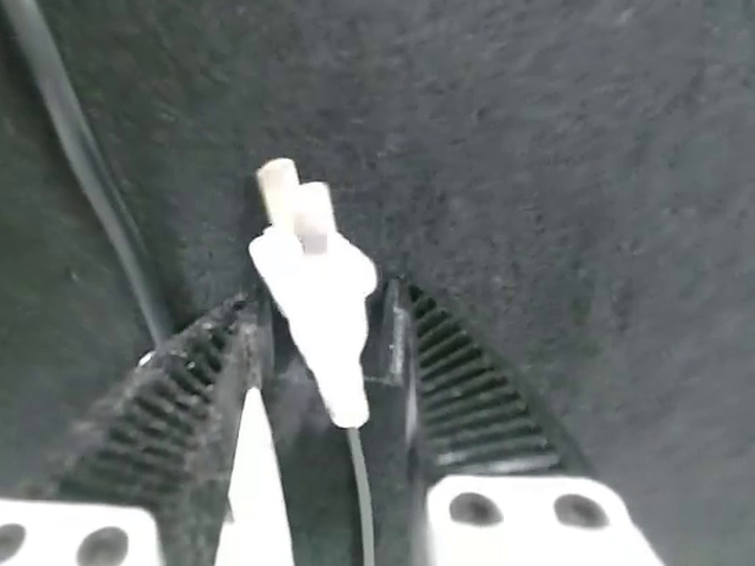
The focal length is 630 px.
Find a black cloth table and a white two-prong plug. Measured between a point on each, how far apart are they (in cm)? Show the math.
Black cloth table: at (576, 84), depth ≈ 10.9 cm
White two-prong plug: at (316, 289), depth ≈ 11.3 cm
Difference in the image plane ≈ 5.8 cm
Depth difference = 11.3 - 10.9 = 0.4 cm
Distance = √(difference in the image plane² + depth difference²) = √(5.8² + 0.4²) = 5.8 cm
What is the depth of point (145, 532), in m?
0.072
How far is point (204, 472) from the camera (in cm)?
8.7
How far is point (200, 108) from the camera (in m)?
0.103
